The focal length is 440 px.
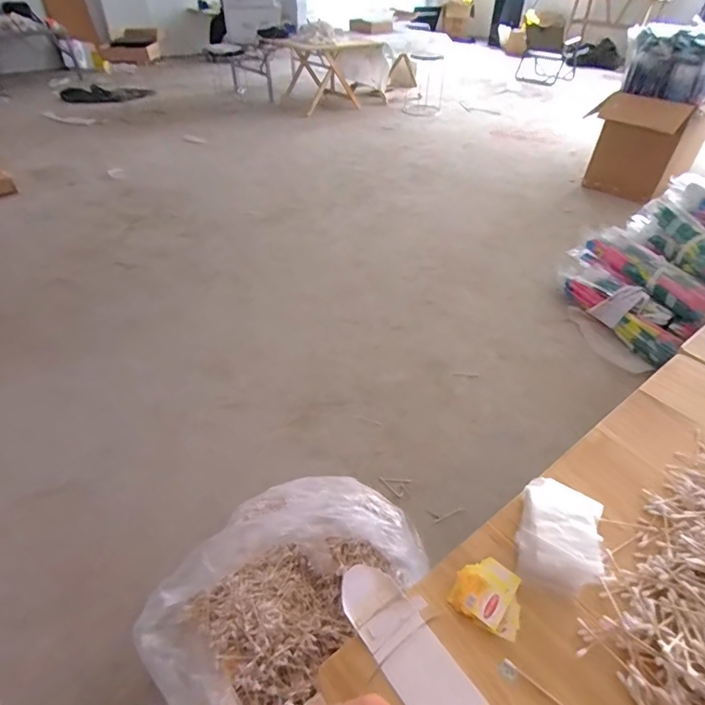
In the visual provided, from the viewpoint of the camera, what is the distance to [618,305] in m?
1.445

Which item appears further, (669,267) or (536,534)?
(669,267)

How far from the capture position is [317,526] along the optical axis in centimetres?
83.8

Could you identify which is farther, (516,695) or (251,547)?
(251,547)

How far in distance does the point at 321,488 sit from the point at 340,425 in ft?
1.012

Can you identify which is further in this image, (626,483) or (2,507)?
(2,507)

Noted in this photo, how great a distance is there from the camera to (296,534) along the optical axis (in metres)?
0.840

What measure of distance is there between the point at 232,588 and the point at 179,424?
62.8 cm

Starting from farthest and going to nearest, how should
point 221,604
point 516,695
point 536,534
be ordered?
point 221,604, point 536,534, point 516,695

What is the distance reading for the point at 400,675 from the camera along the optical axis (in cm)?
41.5

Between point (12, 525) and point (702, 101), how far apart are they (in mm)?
3105

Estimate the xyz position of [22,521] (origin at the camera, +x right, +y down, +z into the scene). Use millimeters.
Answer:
(-844, 434, 1117)

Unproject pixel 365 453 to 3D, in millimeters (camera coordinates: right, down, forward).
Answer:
(36, 270, 1173)

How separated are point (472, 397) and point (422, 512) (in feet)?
1.337

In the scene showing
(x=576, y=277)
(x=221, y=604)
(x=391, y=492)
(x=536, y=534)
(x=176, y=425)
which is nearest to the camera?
(x=536, y=534)

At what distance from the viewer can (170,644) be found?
2.445ft

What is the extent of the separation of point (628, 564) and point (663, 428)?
23.4cm

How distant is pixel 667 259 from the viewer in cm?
145.6

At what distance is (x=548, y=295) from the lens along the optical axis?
1638 millimetres

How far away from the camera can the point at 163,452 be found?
1248 millimetres

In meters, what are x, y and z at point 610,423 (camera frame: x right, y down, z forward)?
(0.367, 0.101, 0.621)

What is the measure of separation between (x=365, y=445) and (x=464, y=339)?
663 millimetres

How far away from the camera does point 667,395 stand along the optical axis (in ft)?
2.182
